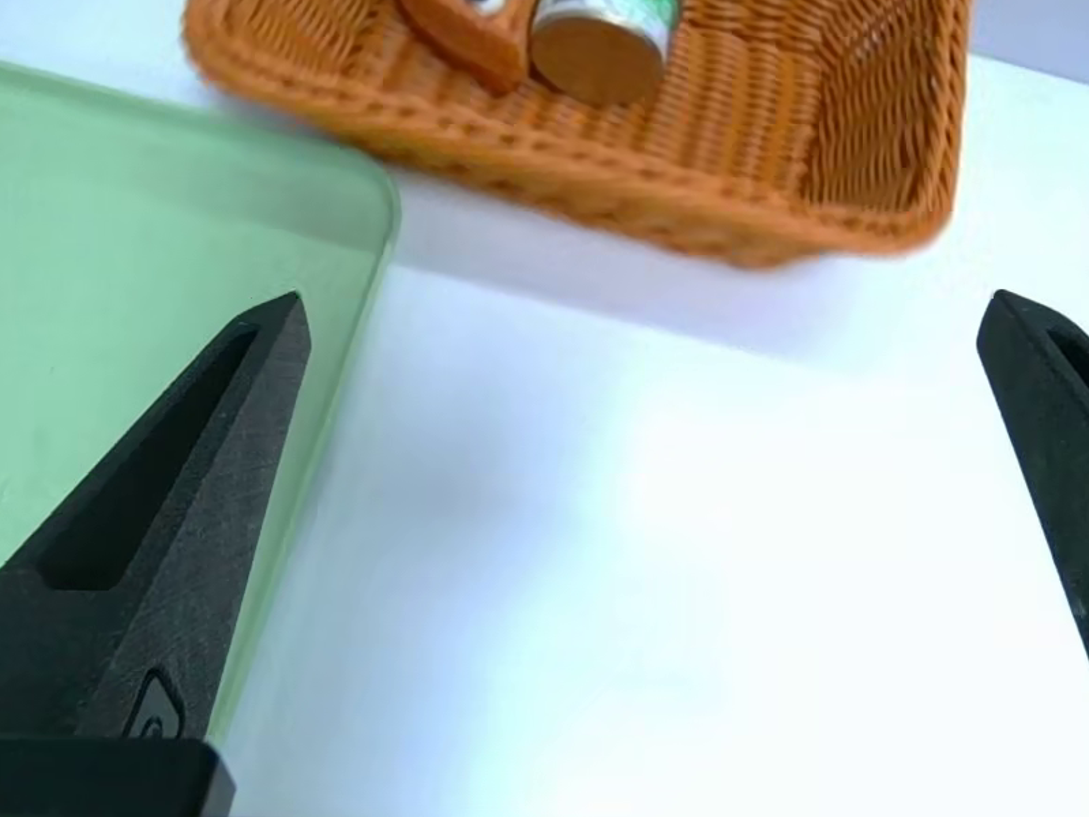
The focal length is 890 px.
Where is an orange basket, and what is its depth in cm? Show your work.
Position in the image: (870, 225)
Endpoints: (194, 66), (967, 66)
Span in pixels = 967 - 194 = 773 px
Actual span ≈ 29.5 cm
Depth = focal length * actual span / span in pixels = 890 * 29.5 / 773 = 34.0 cm
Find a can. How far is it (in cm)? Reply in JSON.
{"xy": [608, 23], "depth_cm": 37.2}
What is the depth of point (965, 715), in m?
0.34
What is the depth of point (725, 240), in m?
0.38
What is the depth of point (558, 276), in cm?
39.9
